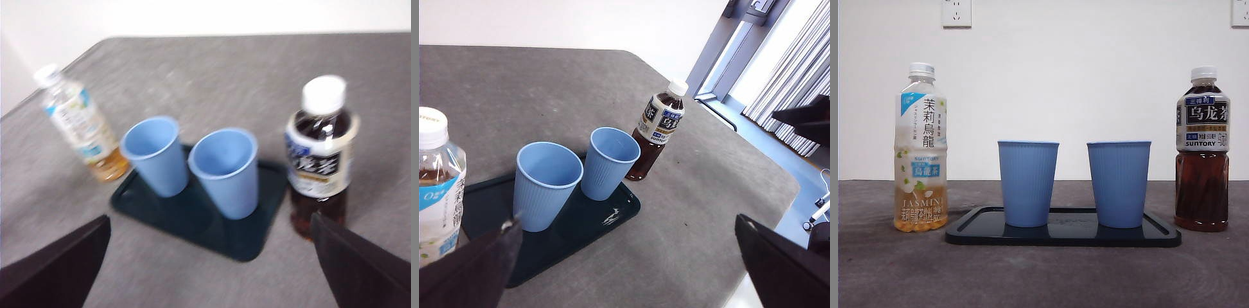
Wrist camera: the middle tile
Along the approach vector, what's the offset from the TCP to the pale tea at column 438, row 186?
0.094 m along the approach axis.

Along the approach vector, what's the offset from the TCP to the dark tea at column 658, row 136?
0.393 m along the approach axis.

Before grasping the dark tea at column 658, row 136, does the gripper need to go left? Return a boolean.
False

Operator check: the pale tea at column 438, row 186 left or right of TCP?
I'd say left.

